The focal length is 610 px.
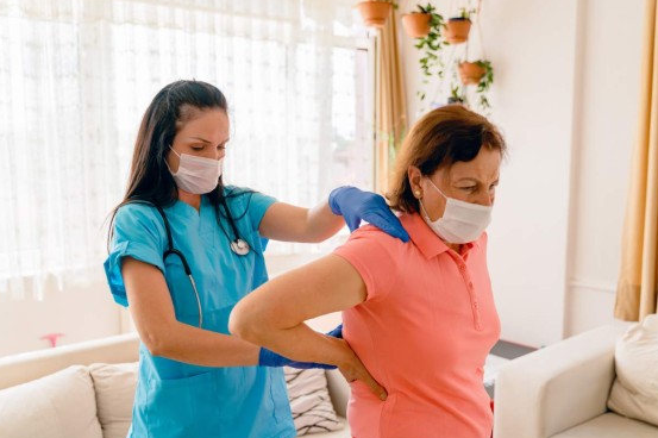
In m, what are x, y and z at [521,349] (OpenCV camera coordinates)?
(1.03, 0.70, 3.29)

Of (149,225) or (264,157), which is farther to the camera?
(264,157)

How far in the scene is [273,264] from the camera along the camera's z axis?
3625 mm

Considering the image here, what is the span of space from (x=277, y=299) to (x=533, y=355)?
174cm

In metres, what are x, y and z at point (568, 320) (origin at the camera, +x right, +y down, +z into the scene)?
(1.25, 0.53, 3.21)

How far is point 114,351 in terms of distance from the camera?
2234 mm

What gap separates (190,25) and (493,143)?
2398mm

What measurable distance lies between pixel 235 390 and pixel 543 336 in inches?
96.5

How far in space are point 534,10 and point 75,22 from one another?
2.27 m

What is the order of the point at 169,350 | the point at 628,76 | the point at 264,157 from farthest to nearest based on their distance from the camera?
the point at 264,157, the point at 628,76, the point at 169,350

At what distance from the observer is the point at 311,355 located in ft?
3.51

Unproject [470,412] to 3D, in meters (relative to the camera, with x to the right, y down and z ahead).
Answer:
(0.26, 0.35, 1.11)

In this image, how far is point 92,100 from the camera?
2844 millimetres

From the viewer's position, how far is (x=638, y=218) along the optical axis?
279 centimetres

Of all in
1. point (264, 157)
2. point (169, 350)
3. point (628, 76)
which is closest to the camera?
point (169, 350)

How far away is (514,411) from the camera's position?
2.28 m

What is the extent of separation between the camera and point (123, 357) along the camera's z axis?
2252mm

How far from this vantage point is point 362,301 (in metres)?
1.01

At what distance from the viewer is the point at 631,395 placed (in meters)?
2.31

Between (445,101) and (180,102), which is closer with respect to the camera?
(180,102)

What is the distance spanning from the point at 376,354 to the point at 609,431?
1.58 metres

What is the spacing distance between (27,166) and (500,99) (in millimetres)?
2435

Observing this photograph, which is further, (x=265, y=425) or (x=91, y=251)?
(x=91, y=251)
